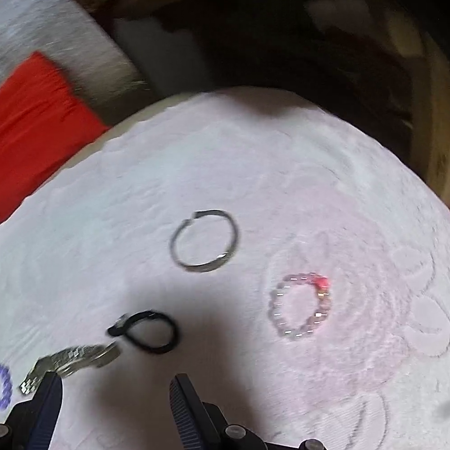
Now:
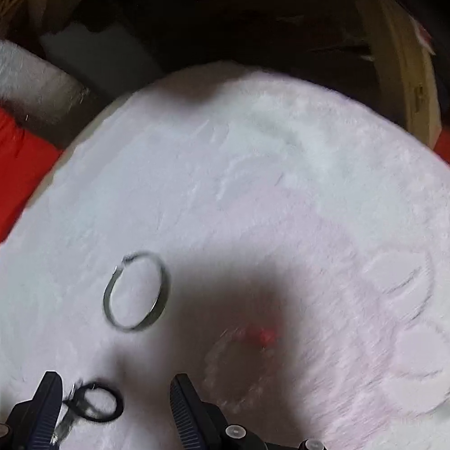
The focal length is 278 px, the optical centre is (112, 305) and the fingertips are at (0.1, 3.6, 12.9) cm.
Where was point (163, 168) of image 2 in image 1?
[234, 155]
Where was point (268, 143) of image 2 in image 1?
[325, 158]
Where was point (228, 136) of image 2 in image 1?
[293, 146]
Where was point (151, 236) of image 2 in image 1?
[222, 200]
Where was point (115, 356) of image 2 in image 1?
[175, 290]
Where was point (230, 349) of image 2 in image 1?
[292, 288]
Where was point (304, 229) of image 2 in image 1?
[349, 219]
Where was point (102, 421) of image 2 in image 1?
[152, 350]
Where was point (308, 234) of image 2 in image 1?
[352, 223]
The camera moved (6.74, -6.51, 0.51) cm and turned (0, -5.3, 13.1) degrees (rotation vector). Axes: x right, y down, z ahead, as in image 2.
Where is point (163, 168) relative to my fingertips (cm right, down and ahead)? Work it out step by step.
Same point in image 1: (234, 155)
Lens distortion: too large to triangulate
Depth by eye ≈ 23.4 cm
Right of the camera ≈ 4.7 cm
Down from the camera ≈ -12.9 cm
Offset = (right, down, depth) - fingertips = (4.7, -12.9, 23.4) - (0.1, 3.6, 12.9) = (4.6, -16.5, 10.5) cm
If I closed now, would that point be between the fingertips? no
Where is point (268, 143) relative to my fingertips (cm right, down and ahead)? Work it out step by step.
Same point in image 1: (325, 158)
Lens distortion: too large to triangulate
Depth by eye ≈ 15.6 cm
Right of the camera ≈ 11.5 cm
Down from the camera ≈ -12.1 cm
Offset = (right, down, depth) - fingertips = (11.5, -12.1, 15.6) - (0.1, 3.6, 12.9) = (11.4, -15.7, 2.7) cm
If I closed now, would that point be between the fingertips? no
